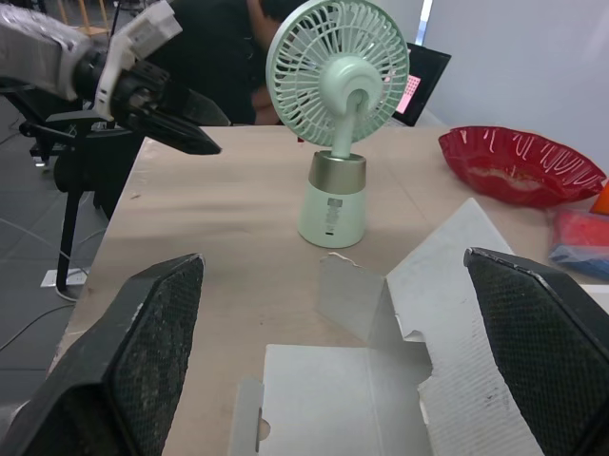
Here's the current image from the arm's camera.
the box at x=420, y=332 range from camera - 0.22 m
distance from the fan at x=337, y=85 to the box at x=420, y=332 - 0.22 m
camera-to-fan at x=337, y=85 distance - 0.33 m
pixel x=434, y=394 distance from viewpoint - 0.19 m
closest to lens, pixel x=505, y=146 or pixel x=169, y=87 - pixel x=169, y=87
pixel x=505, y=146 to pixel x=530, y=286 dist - 0.65 m
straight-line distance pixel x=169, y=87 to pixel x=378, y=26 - 0.20 m
